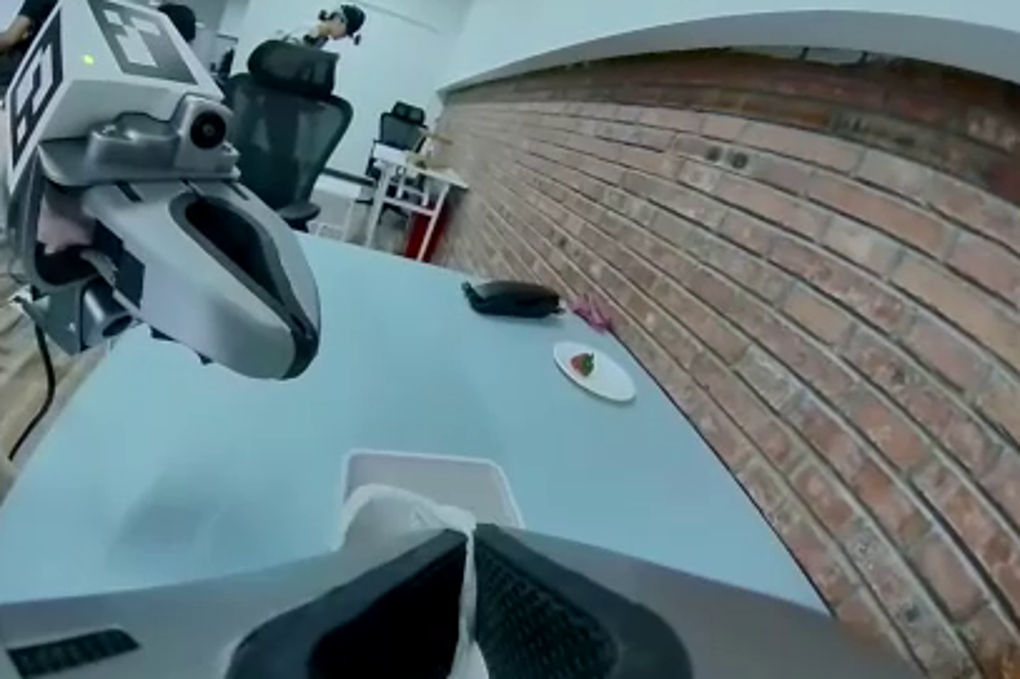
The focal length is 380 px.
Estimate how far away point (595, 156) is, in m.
1.040
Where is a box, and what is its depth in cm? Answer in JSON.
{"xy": [417, 472], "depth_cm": 26.4}
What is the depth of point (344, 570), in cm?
7.2
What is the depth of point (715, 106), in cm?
64.1
